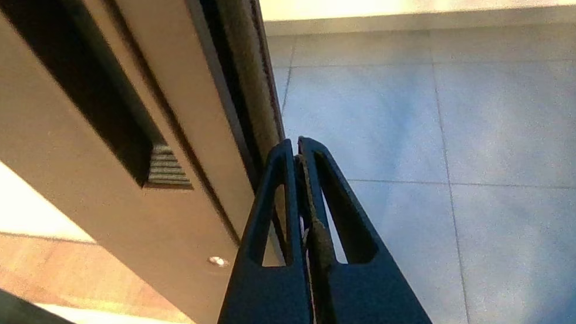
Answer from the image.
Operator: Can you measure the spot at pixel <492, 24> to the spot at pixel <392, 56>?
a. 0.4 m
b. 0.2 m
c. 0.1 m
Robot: a. 0.4 m
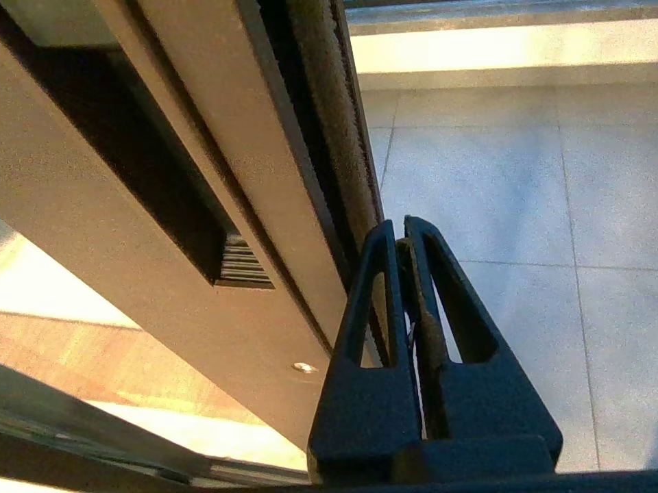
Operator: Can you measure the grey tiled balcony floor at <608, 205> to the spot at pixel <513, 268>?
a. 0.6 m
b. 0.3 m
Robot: b. 0.3 m
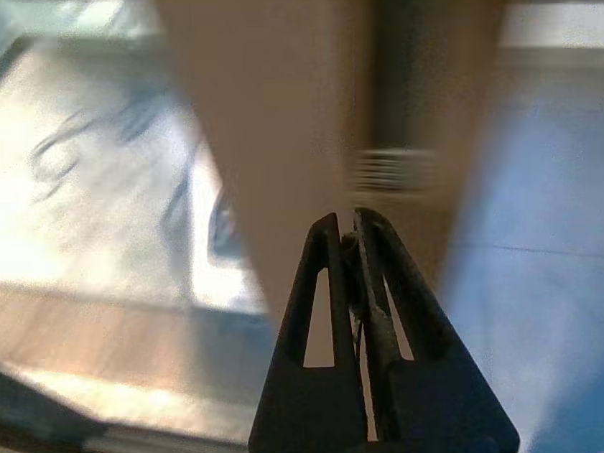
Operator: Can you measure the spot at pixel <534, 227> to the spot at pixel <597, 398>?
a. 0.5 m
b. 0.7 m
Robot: a. 0.5 m
